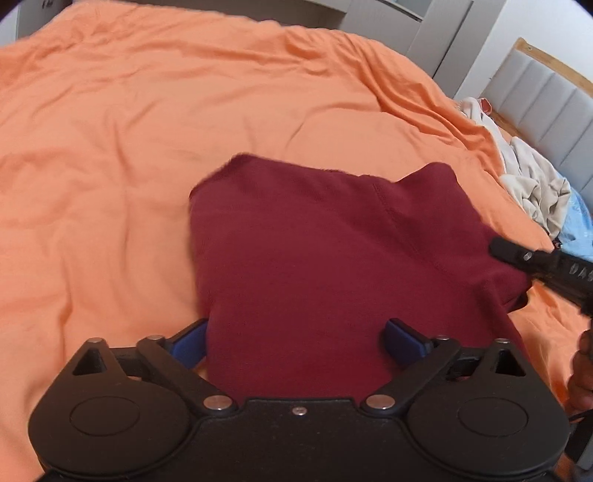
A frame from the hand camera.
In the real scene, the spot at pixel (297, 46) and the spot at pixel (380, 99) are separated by 0.276 m, point to point.
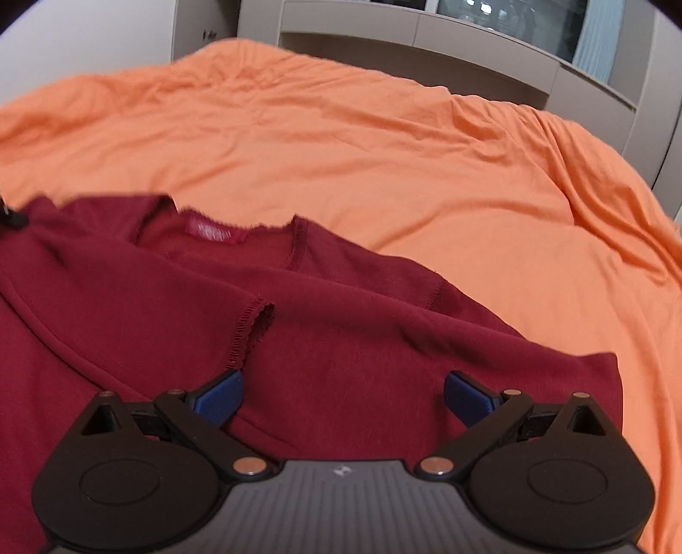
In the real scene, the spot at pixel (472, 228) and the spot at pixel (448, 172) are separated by 0.160 m, point to point.
